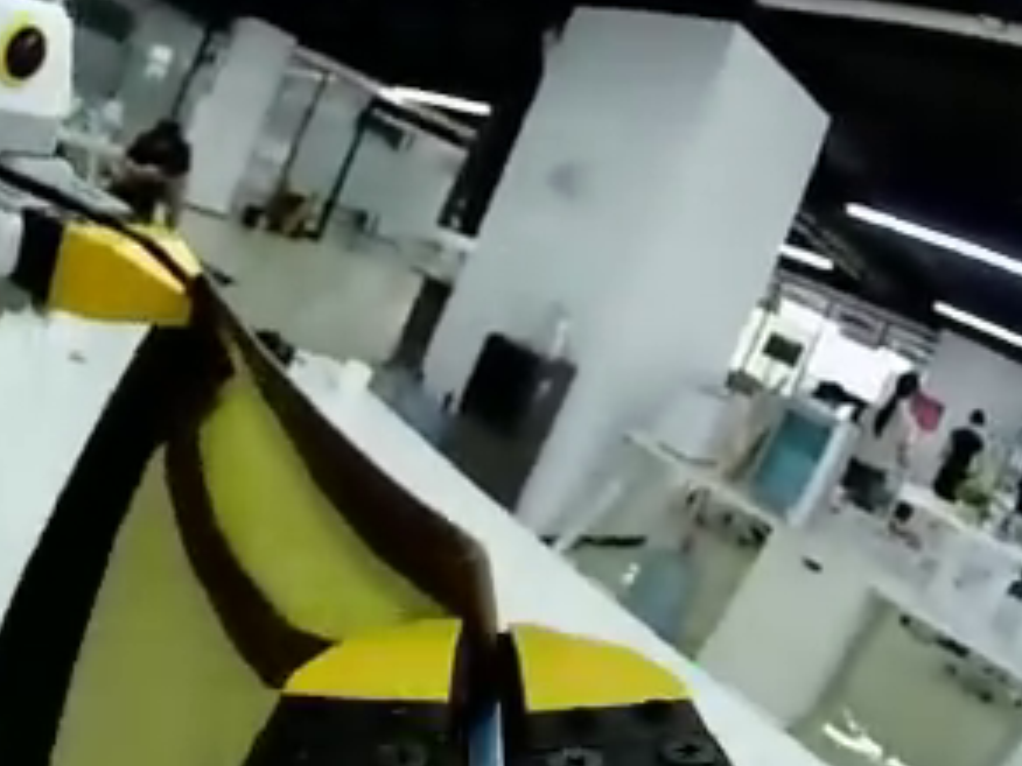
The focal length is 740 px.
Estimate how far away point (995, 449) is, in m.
4.969
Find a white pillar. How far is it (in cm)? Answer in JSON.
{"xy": [663, 159], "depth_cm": 304.3}
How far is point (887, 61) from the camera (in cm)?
283.8
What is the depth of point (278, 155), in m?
6.060
